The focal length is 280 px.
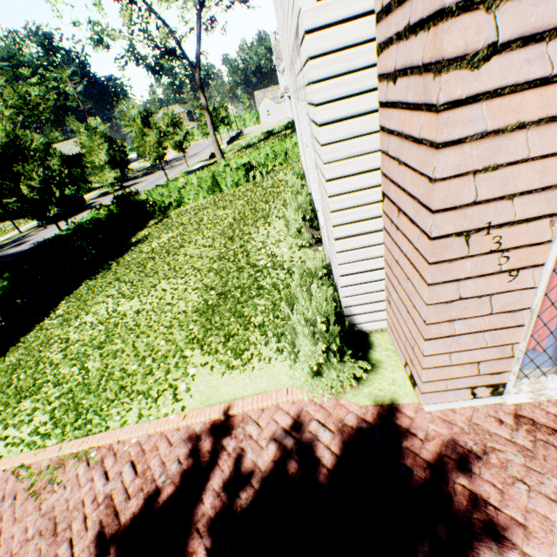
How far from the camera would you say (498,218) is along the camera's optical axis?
5.97 ft

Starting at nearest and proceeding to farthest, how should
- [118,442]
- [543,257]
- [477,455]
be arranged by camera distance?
[543,257] → [477,455] → [118,442]

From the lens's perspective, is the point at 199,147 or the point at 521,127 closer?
the point at 521,127

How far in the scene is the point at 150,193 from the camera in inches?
639

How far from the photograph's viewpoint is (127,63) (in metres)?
22.3

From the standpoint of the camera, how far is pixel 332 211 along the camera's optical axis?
2.98 meters

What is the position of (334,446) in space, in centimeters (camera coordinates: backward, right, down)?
(-312, 63, 189)

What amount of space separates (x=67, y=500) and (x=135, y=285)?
6192 millimetres

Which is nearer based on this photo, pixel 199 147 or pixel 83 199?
pixel 83 199

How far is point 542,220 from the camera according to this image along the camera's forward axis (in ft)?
5.97

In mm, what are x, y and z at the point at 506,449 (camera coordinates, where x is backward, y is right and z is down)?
(-2684, 2193, 1648)

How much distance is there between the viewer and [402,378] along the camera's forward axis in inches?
138

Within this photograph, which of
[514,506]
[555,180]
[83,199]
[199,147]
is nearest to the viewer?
[555,180]

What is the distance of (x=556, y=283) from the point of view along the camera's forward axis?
2475 mm

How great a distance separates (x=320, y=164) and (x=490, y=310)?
2.10 meters

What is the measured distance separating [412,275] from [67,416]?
6.07 m

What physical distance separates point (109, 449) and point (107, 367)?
209 cm

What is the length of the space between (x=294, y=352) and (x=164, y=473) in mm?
2241

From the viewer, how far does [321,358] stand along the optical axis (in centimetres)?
308

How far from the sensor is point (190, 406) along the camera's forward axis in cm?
424

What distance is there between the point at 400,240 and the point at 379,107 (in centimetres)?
118

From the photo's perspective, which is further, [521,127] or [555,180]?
[555,180]

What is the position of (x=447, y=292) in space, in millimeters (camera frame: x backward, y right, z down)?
(-2145, 1303, 111)
